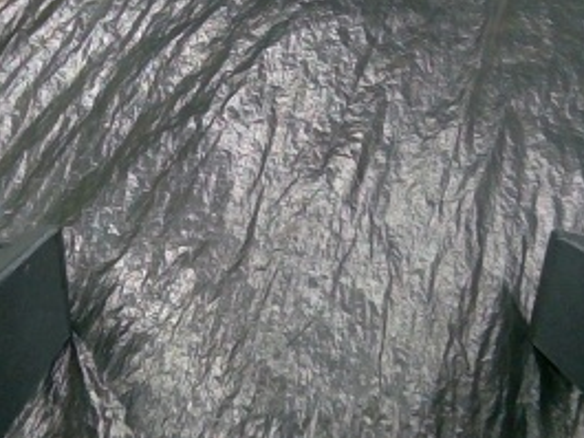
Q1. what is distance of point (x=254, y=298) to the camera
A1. 9.7 cm

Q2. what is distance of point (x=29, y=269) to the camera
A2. 6.8 cm

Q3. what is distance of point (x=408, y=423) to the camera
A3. 8.9 cm

